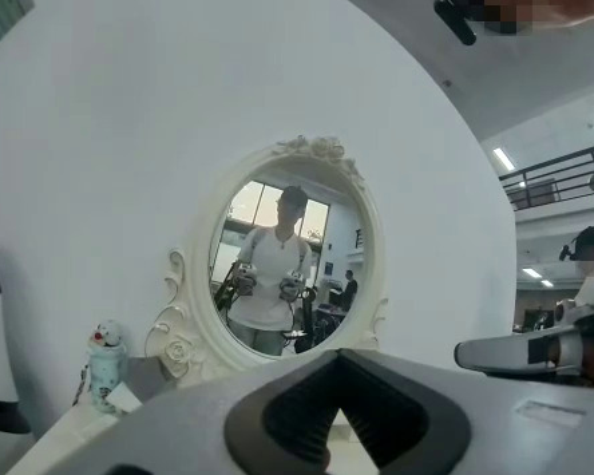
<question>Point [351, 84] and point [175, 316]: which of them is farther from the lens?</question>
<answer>Point [351, 84], by depth.</answer>
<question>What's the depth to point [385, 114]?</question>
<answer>I'd say 72.7 cm.</answer>
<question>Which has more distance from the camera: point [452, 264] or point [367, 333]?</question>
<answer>That would be point [452, 264].</answer>
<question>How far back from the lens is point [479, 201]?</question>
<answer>88.7 cm.</answer>
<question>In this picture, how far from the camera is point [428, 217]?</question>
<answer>It's 69.7 cm away.</answer>
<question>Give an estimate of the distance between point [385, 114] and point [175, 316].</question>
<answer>~99.6 cm</answer>
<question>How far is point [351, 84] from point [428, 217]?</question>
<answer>It's about 62.4 cm.</answer>
